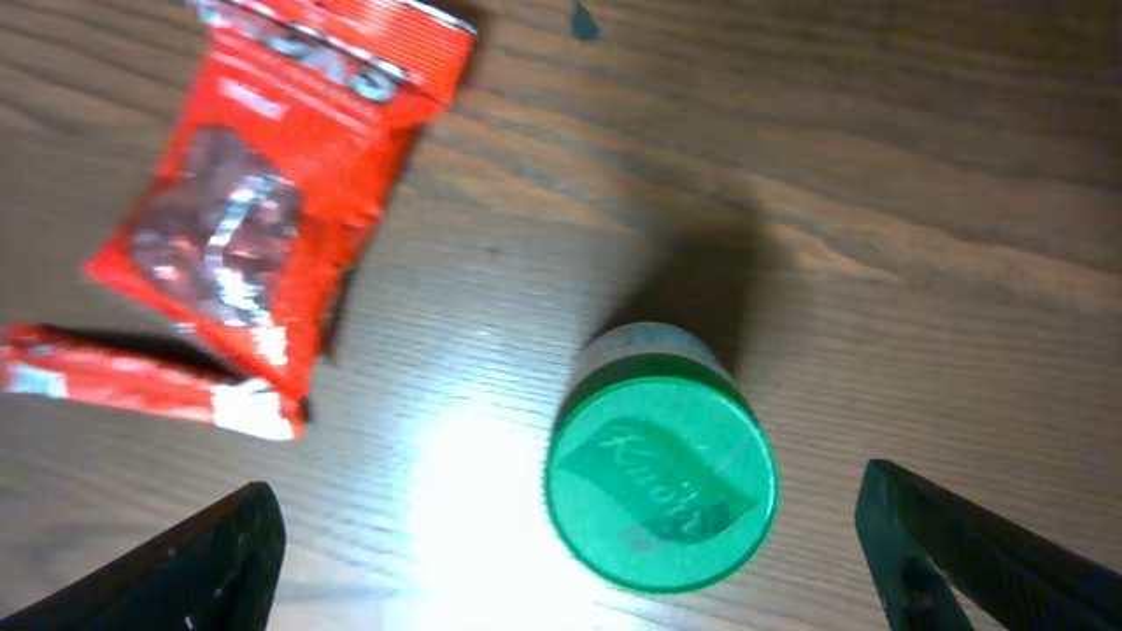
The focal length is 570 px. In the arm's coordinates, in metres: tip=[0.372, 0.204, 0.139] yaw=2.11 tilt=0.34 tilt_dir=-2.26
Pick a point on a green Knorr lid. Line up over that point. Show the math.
Green Knorr lid: pixel (660, 465)
Where the gripper would land: (583, 417)
Error right in the picture ≈ 0.021 m
Error up in the picture ≈ -0.014 m
Picture right, in the arm's axes = (cos(yaw), sin(yaw)) = (cos(2.11), sin(2.11)) = (-0.513, 0.858)
Picture up, in the arm's axes = (-sin(yaw), cos(yaw)) = (-0.858, -0.513)
Move = error right * picture right + error up * picture up = 0.021 * (-0.513, 0.858) + (-0.014) * (-0.858, -0.513) = (0.001, 0.025) m
Goal = tip + move = (0.372, 0.204) + (0.001, 0.025) = (0.373, 0.229) m
Distance to move = sqrt(0.001^2 + 0.025^2) = 0.025 m
Already lined up (within 0.02 m)? 0.025 >= 0.02, so no
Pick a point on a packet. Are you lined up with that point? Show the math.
Packet: pixel (328, 72)
Where the gripper would land: (583, 417)
Error right in the picture ≈ -0.097 m
Error up in the picture ≈ 0.108 m
Picture right, in the arm's axes = (cos(yaw), sin(yaw)) = (cos(2.11), sin(2.11)) = (-0.513, 0.858)
Picture up, in the arm's axes = (-sin(yaw), cos(yaw)) = (-0.858, -0.513)
Move = error right * picture right + error up * picture up = -0.097 * (-0.513, 0.858) + 0.108 * (-0.858, -0.513) = (-0.043, -0.139) m
Goal = tip + move = (0.372, 0.204) + (-0.043, -0.139) = (0.329, 0.065) m
Distance to move = sqrt((-0.043)^2 + (-0.139)^2) = 0.145 m
Lined up (within 0.02 m)? 0.145 >= 0.02, so no
